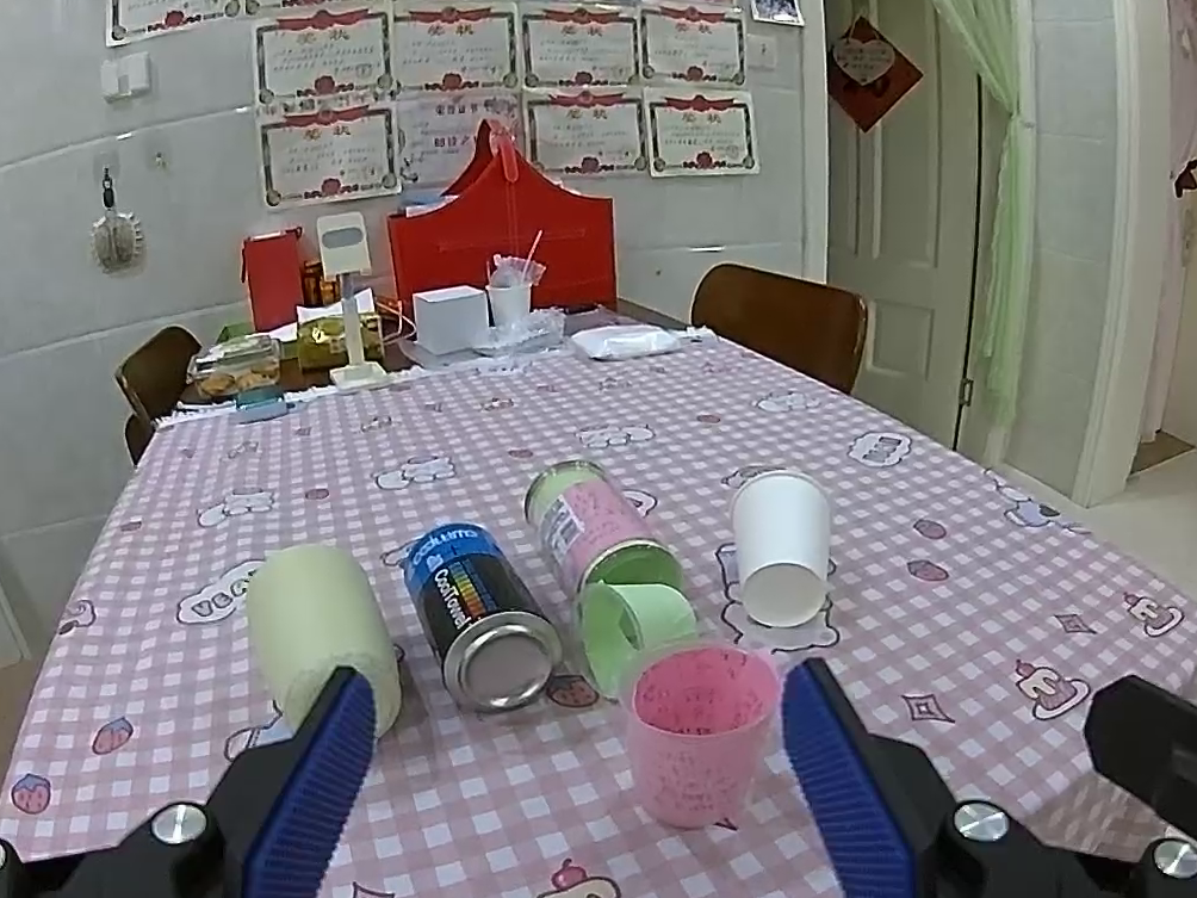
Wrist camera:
Would a 1 inch slot accommodate the dark can widthwise?
no
the white paper cup at pixel column 783, row 520, width
2.2 inches
What's the camera's distance to the dark can?
14.1 inches
Between the pale cream cylinder at pixel column 314, row 617 and the white paper cup at pixel column 783, row 520, how far is it?
11.1 inches
